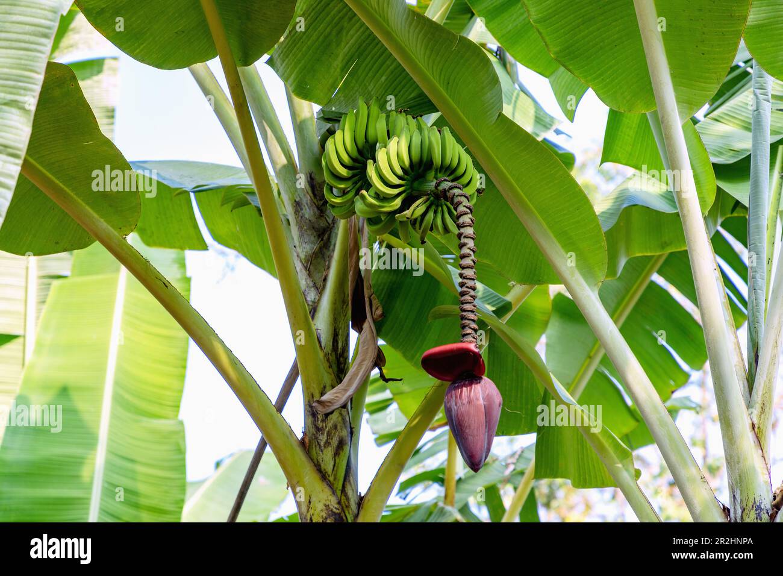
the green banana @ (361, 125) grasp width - 0.03 metres
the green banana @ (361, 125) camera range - 2.82 metres
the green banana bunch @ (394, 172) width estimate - 0.42 metres
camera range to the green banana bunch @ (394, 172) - 2.60 metres
